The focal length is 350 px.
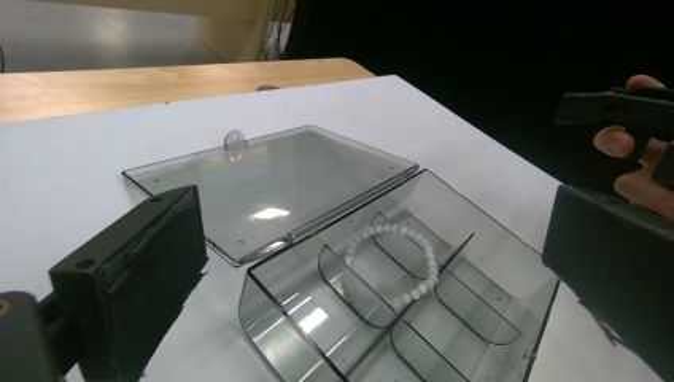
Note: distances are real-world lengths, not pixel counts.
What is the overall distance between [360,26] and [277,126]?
3.332ft

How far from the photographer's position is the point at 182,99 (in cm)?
36.0

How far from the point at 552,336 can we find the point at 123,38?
2.097m

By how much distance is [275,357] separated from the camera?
17.3 cm

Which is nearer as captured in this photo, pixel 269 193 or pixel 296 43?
pixel 269 193

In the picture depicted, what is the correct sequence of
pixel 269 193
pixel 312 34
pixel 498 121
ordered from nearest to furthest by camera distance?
1. pixel 269 193
2. pixel 498 121
3. pixel 312 34

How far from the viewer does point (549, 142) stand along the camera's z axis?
0.808m

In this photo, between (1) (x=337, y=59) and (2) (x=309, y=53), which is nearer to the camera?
(1) (x=337, y=59)

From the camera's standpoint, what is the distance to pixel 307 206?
0.261m

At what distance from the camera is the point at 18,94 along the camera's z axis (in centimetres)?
28.0

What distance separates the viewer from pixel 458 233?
0.281m

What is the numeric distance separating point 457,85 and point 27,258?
0.989 metres

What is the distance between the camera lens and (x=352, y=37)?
1244 millimetres

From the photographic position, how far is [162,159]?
25.4 centimetres

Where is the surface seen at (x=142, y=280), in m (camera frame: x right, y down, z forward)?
(-0.036, 0.016, 0.063)

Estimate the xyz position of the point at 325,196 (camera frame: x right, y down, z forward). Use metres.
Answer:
(-0.010, 0.004, 0.276)

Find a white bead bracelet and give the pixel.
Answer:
[398, 263]

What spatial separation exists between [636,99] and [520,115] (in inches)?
25.04
